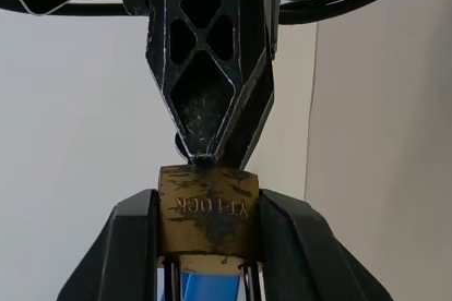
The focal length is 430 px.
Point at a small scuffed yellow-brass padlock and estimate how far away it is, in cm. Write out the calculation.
Position in the image: (211, 235)
Edge pixels: (210, 168), (210, 273)
Apparent span = 273 − 168 = 105 px
Physical span ≈ 2.3 cm
Distance from the camera = focal length × physical span / apparent span = 430 × 2.3 / 105 = 9.4 cm
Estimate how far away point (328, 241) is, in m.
0.074
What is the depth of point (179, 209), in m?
0.093
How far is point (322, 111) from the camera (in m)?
0.429
